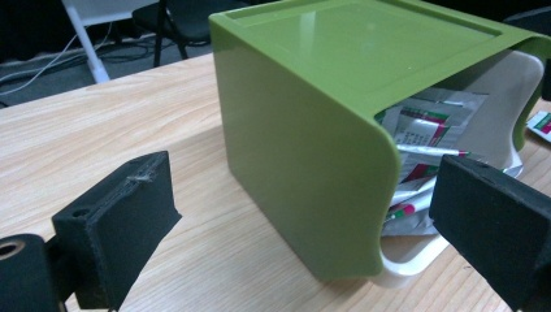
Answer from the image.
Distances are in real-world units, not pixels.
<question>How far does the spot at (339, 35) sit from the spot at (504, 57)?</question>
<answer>97 mm</answer>
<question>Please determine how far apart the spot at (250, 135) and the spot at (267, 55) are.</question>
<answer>62 mm</answer>
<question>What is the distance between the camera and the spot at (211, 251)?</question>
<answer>196 mm</answer>
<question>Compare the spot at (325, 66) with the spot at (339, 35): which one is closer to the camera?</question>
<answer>the spot at (325, 66)</answer>
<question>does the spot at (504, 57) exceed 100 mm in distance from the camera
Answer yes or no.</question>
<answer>yes</answer>
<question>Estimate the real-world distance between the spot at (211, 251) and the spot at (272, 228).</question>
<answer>46 mm</answer>
